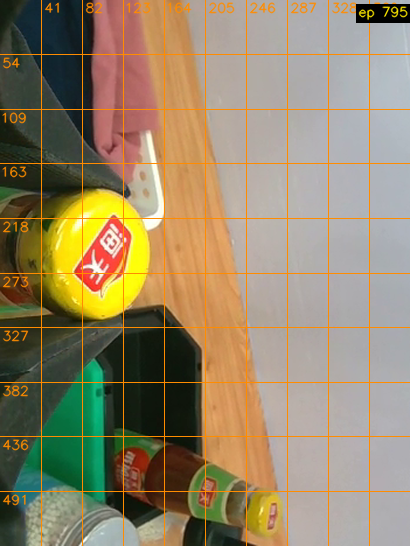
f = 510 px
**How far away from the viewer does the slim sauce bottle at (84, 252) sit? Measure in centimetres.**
11.6 cm

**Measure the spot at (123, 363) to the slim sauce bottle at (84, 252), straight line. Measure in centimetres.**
40.8 cm

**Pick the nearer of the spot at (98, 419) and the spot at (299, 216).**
the spot at (98, 419)

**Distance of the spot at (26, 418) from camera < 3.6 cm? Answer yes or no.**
no

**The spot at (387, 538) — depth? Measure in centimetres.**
65.3 cm

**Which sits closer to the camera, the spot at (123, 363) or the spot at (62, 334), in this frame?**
the spot at (62, 334)

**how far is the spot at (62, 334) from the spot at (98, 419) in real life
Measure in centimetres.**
30.5 cm

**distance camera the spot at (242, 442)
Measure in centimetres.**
67.3 cm

